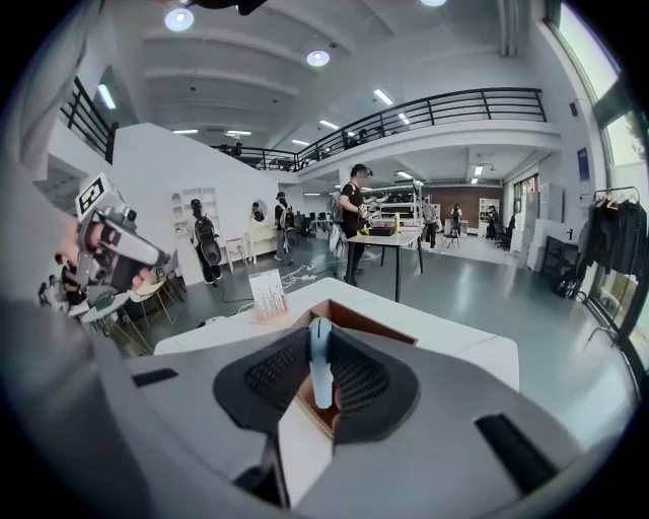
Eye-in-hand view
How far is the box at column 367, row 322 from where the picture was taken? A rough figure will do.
about 10 in
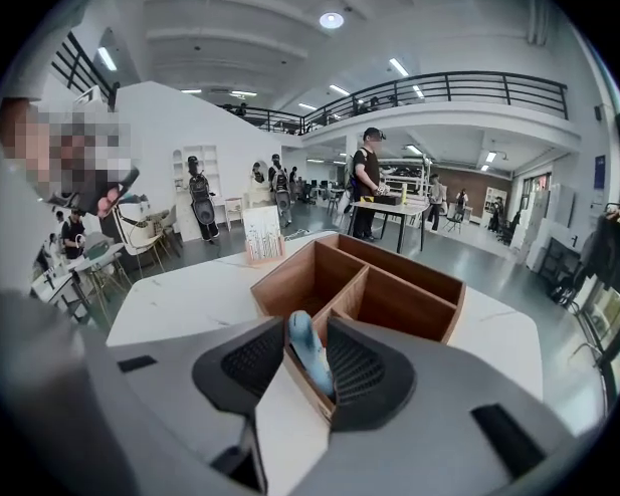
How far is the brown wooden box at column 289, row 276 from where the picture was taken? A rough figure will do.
about 9 in
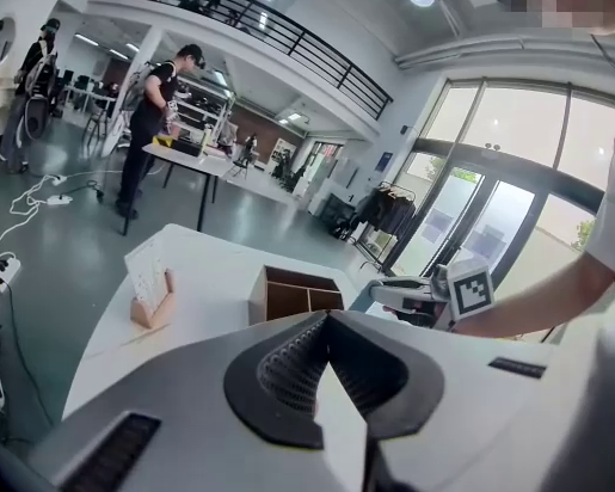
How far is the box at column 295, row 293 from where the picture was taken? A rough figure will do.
about 16 in
